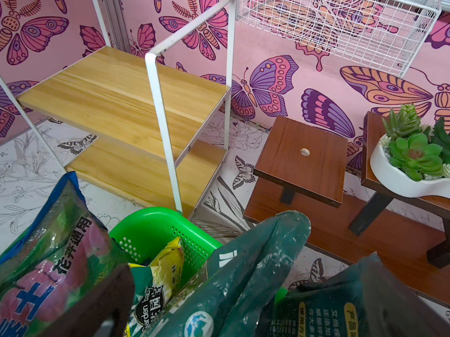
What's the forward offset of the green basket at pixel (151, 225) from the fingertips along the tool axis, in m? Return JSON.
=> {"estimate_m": 0.237}
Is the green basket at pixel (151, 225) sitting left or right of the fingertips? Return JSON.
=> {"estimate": "left"}
